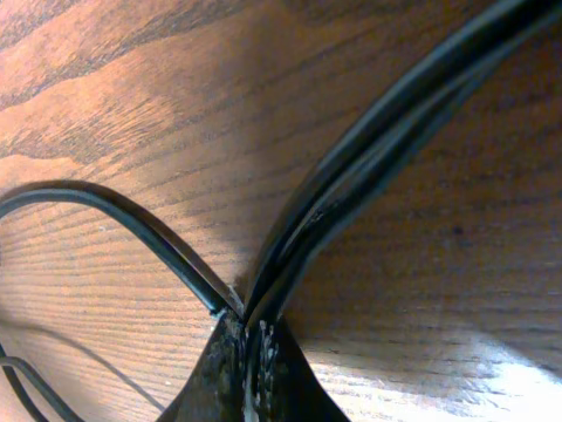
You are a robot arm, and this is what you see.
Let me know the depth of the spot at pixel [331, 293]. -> 8.3 cm
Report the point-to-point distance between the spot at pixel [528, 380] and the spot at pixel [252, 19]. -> 7.9 cm
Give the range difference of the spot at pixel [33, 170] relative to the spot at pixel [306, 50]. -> 5.7 cm
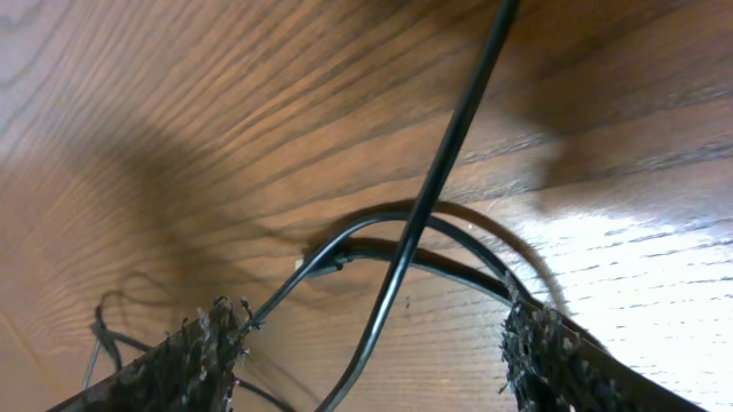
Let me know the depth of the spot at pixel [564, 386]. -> 6.6 cm
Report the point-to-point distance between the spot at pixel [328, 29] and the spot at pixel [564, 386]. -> 12.2 cm
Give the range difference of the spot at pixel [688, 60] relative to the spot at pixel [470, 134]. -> -3.2 cm
